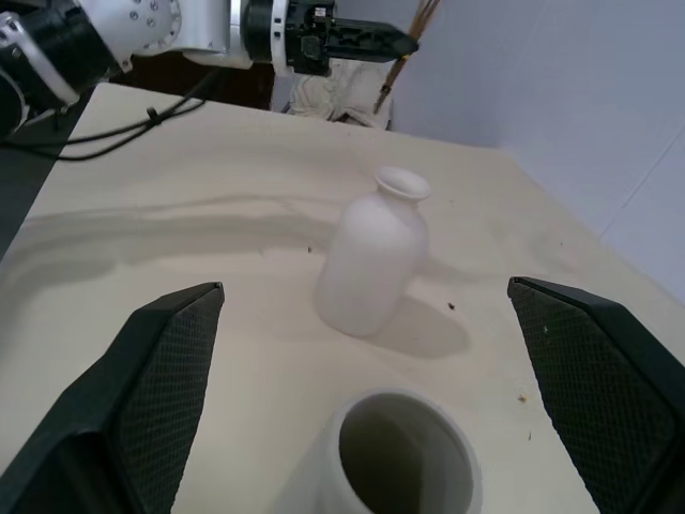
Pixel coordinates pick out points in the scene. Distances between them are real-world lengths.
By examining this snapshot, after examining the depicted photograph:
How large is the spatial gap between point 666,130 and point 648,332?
29.44 inches

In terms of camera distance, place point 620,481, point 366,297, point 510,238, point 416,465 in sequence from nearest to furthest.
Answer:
point 620,481, point 416,465, point 366,297, point 510,238

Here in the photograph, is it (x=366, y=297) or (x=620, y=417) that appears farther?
(x=366, y=297)

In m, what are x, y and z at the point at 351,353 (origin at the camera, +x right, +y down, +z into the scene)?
(0.013, 0.086, 0.364)

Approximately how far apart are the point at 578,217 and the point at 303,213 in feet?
1.793

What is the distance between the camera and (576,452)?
0.077 metres

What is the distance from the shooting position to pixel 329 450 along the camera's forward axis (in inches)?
5.68

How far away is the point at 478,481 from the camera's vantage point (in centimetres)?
14.7

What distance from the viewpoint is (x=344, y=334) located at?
0.379 meters

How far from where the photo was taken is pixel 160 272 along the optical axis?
0.377 m

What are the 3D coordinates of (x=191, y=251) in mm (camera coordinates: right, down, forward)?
(-140, -3, 408)

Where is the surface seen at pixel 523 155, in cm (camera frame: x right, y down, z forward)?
(39.5, -20.7, 89.1)

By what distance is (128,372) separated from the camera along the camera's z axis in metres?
0.062

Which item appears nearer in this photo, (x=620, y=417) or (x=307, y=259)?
(x=620, y=417)

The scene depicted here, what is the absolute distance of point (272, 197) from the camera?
51.7cm

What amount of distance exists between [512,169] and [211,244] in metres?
0.682

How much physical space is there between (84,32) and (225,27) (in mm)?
95

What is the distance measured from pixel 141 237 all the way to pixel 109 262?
0.045m

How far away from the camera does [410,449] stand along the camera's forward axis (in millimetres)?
181

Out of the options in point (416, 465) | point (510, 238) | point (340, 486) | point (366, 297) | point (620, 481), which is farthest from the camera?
point (510, 238)

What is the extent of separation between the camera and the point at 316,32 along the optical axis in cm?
31.8

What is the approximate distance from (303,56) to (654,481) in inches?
13.12
